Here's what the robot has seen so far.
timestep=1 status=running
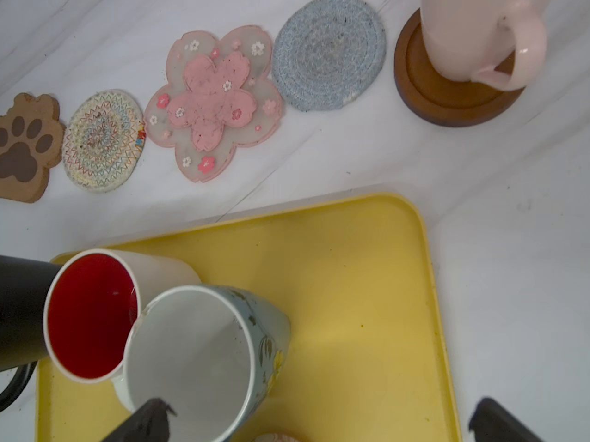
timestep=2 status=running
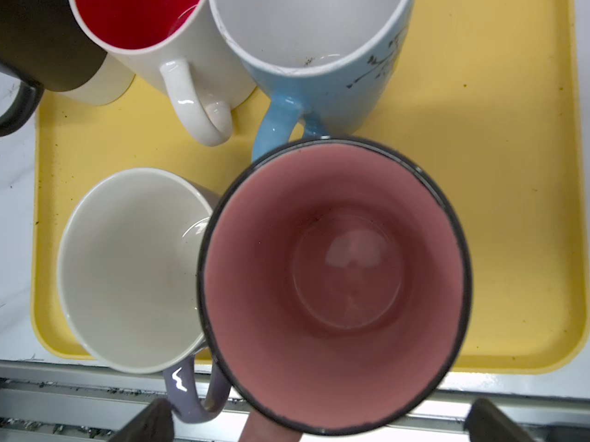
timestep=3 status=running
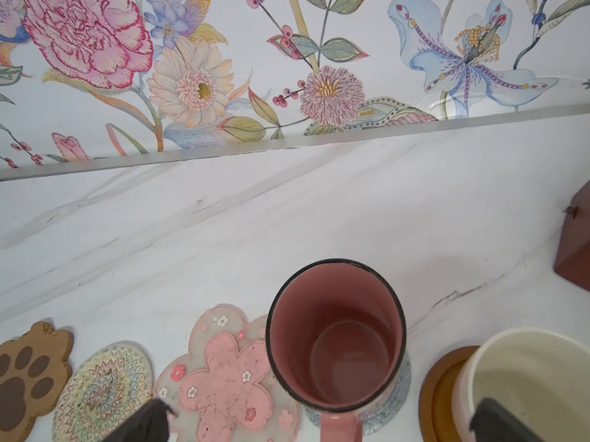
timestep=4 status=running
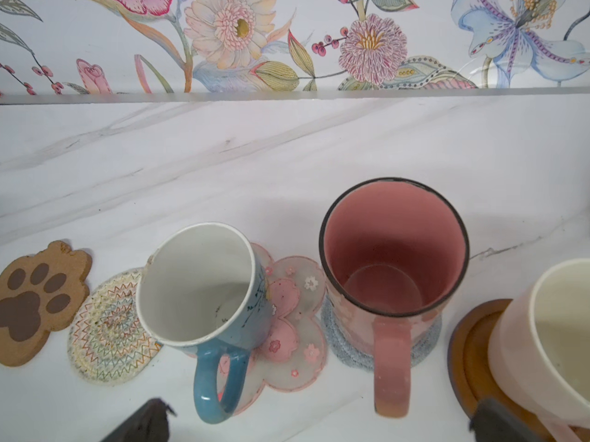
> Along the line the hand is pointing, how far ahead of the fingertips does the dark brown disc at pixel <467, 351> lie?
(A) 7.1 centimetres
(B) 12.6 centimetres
B
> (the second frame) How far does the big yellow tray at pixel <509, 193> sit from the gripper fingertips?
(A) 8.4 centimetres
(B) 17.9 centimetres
B
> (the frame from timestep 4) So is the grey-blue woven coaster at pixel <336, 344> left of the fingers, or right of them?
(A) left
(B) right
B
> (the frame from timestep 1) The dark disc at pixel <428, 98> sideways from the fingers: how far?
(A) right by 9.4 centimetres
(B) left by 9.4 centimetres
A
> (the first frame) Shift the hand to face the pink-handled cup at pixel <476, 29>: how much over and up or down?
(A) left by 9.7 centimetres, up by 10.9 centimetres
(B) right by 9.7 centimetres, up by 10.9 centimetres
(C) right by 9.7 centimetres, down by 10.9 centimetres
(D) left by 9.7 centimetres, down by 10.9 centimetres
B
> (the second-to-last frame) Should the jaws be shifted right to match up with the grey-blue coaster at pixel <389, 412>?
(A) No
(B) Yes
B
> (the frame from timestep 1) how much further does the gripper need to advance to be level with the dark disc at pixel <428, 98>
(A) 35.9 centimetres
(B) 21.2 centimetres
B
